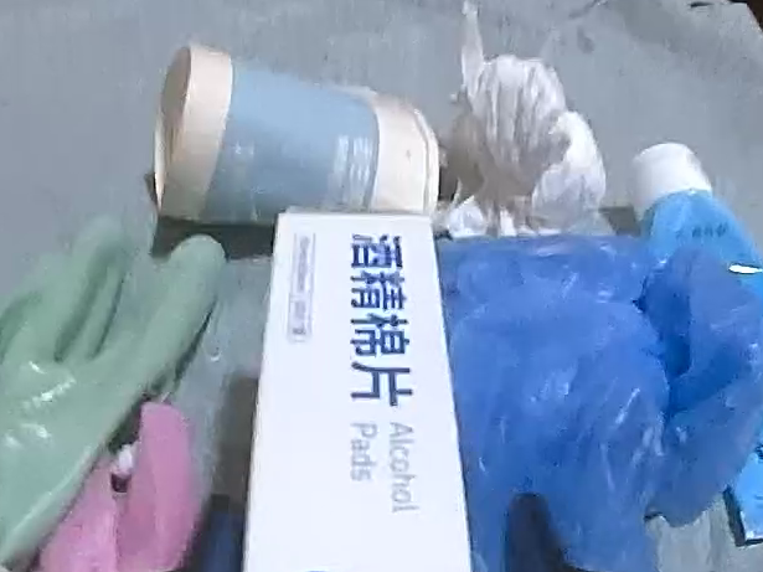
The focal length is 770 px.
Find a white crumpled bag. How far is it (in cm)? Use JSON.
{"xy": [520, 138], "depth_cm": 20.7}
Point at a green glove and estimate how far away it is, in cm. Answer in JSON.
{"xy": [10, 400], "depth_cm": 14.9}
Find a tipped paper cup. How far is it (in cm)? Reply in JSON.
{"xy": [282, 138], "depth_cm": 20.1}
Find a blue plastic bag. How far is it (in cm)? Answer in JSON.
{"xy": [594, 374], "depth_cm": 14.0}
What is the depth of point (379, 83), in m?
0.304
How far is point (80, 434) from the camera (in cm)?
14.5
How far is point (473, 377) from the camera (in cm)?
14.9
